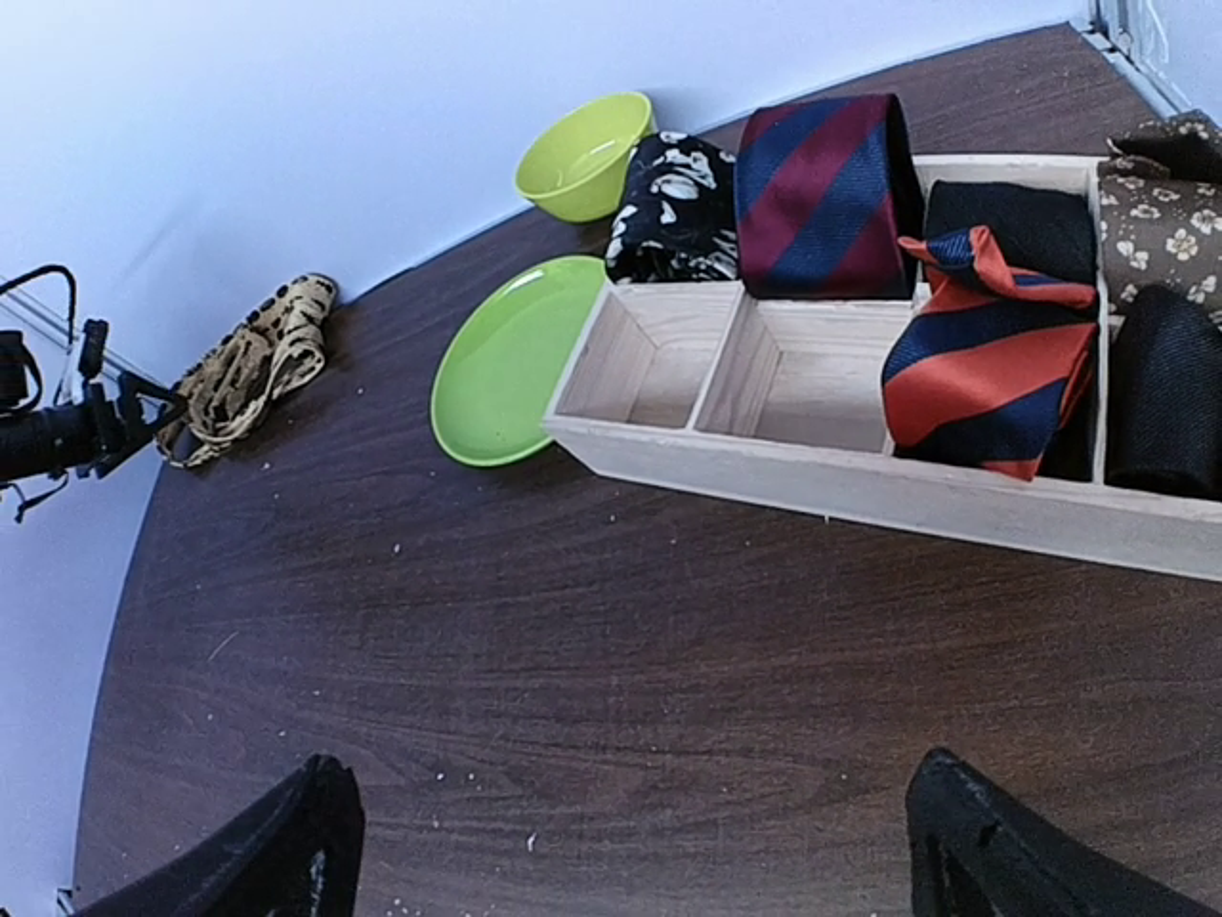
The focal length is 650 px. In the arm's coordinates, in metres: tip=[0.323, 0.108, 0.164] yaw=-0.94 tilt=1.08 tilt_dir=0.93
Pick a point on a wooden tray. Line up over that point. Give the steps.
Wooden tray: at (753, 392)
Spot straight below the gripper: (839, 805)
Gap right in the image ~ -0.006 m
Gap up in the image ~ 0.177 m
Image right, in the arm's axes = (cos(yaw), sin(yaw)) = (cos(-0.94), sin(-0.94)) = (0.590, -0.808)
Image up, in the arm's axes = (-sin(yaw), cos(yaw)) = (0.808, 0.590)
Move = gap right * image right + gap up * image up = -0.006 * (0.590, -0.808) + 0.177 * (0.808, 0.590) = (0.139, 0.109) m
Goal = tip + move = (0.323, 0.108) + (0.139, 0.109) = (0.462, 0.217) m
Distance to move = sqrt(0.139**2 + 0.109**2) = 0.177 m
Lined up to begin with (within 0.02 m)? 0.177 >= 0.02, so no
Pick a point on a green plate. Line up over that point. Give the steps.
Green plate: at (503, 363)
Spot straight below the gripper: (839, 805)
Gap right in the image ~ -0.165 m
Gap up in the image ~ 0.272 m
Image right, in the arm's axes = (cos(yaw), sin(yaw)) = (cos(-0.94), sin(-0.94)) = (0.590, -0.808)
Image up, in the arm's axes = (-sin(yaw), cos(yaw)) = (0.808, 0.590)
Move = gap right * image right + gap up * image up = -0.165 * (0.590, -0.808) + 0.272 * (0.808, 0.590) = (0.122, 0.294) m
Goal = tip + move = (0.323, 0.108) + (0.122, 0.294) = (0.445, 0.402) m
Distance to move = sqrt(0.122**2 + 0.294**2) = 0.318 m
Lined up to begin with (within 0.02 m)? 0.318 >= 0.02, so no
